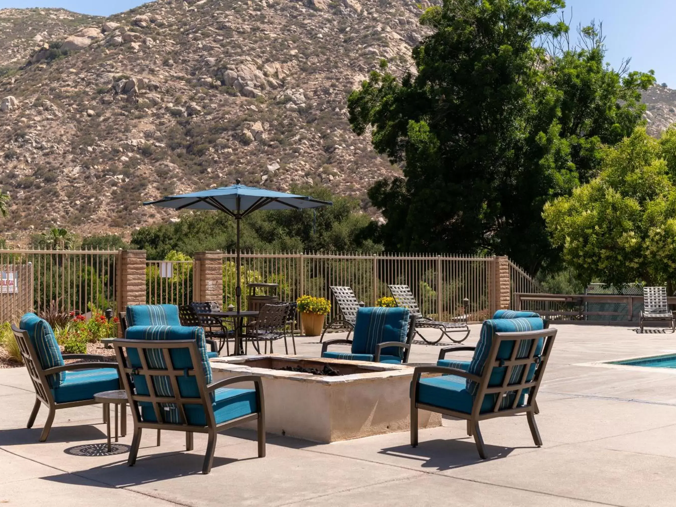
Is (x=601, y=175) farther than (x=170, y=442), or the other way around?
(x=601, y=175)

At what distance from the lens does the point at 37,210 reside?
51314mm

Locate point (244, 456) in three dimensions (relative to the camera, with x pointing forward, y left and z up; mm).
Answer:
(6553, 719, -1572)

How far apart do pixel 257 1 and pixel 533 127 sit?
45.8 meters

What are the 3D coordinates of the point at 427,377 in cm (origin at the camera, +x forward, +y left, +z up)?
(859, -91, -125)

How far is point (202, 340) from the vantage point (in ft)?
19.7

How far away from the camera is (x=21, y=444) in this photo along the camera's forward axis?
6.97 meters

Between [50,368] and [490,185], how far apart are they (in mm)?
26515

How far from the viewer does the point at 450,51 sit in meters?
33.6

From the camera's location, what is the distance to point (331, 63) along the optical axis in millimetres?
66062

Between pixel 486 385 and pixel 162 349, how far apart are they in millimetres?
2436

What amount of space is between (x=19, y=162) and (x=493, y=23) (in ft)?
114

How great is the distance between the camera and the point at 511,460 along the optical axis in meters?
6.41

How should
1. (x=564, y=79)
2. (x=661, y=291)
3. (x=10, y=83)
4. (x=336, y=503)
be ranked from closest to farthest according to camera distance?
(x=336, y=503), (x=661, y=291), (x=564, y=79), (x=10, y=83)

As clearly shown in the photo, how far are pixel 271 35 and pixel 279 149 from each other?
16.9 meters

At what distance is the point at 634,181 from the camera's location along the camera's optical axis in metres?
27.0

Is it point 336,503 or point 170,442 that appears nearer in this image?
point 336,503

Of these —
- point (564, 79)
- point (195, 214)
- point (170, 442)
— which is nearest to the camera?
point (170, 442)

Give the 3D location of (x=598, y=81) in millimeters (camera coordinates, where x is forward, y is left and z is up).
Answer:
(34243, -10470, 6905)

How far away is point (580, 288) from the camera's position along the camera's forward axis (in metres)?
33.2

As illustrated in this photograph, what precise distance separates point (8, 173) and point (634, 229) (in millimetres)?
41424

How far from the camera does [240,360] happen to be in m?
8.48

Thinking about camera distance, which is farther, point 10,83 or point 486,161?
point 10,83
